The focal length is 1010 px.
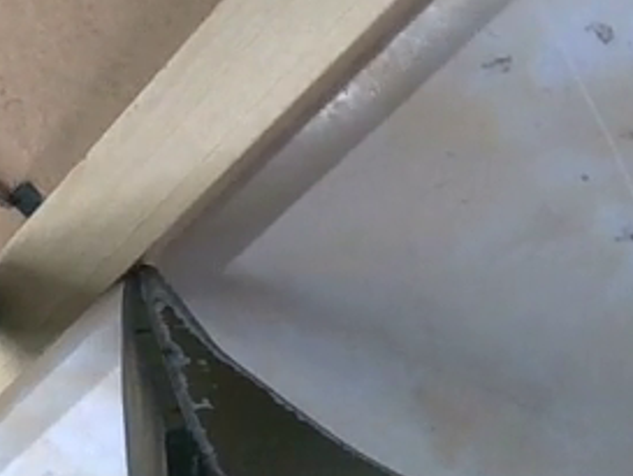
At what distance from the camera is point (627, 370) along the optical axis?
0.446 ft

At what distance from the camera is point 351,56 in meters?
0.129

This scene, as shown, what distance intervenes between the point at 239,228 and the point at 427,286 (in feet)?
0.088

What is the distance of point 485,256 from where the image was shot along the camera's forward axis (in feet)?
0.448

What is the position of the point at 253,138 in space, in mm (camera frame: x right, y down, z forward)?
(-8, -13, 128)

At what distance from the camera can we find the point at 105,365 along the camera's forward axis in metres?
0.160

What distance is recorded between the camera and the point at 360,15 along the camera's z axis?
120 millimetres

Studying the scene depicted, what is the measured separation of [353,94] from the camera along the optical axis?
13.5 centimetres

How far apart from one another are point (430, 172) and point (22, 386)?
7.3 centimetres

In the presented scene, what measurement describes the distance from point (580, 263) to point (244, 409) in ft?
0.183

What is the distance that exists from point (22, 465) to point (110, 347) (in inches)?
1.24

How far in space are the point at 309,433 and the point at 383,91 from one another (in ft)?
0.185

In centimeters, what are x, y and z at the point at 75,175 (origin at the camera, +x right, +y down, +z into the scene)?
(-3.4, -0.9, 13.6)

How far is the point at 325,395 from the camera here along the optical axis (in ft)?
0.490

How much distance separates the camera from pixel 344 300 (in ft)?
0.473

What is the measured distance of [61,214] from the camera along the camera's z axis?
0.139 meters

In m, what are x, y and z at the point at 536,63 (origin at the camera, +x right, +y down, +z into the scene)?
(0.026, -0.021, 0.128)
